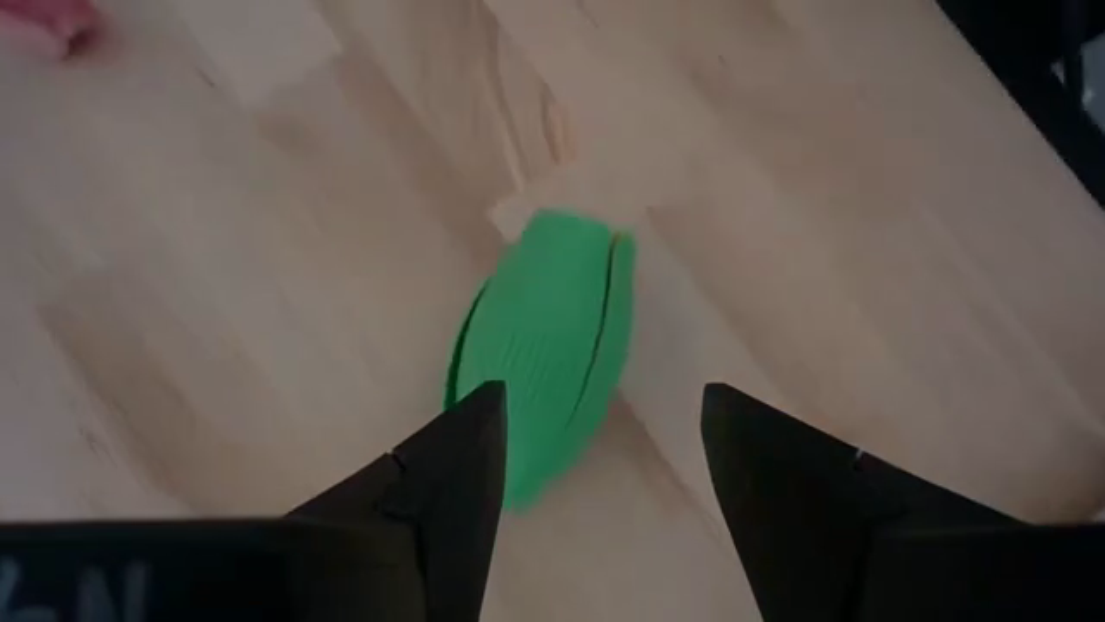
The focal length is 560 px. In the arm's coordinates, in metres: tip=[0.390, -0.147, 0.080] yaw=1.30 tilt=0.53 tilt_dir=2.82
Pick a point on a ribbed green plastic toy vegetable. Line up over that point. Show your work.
Ribbed green plastic toy vegetable: pixel (544, 346)
Going straight down, the gripper lands at: (587, 416)
Offset right in the picture ≈ -0.011 m
Offset up in the picture ≈ 0.019 m
Picture right, in the arm's axes = (cos(yaw), sin(yaw)) = (cos(1.30), sin(1.30)) = (0.267, 0.964)
Picture up, in the arm's axes = (-sin(yaw), cos(yaw)) = (-0.964, 0.267)
Move = offset right * picture right + offset up * picture up = -0.011 * (0.267, 0.964) + 0.019 * (-0.964, 0.267) = (-0.021, -0.006) m
Goal = tip + move = (0.390, -0.147) + (-0.021, -0.006) = (0.369, -0.153) m
Length of the move = sqrt((-0.021)^2 + (-0.006)^2) = 0.022 m
Lined up before the move (within 0.02 m)? 0.022 >= 0.02, so no
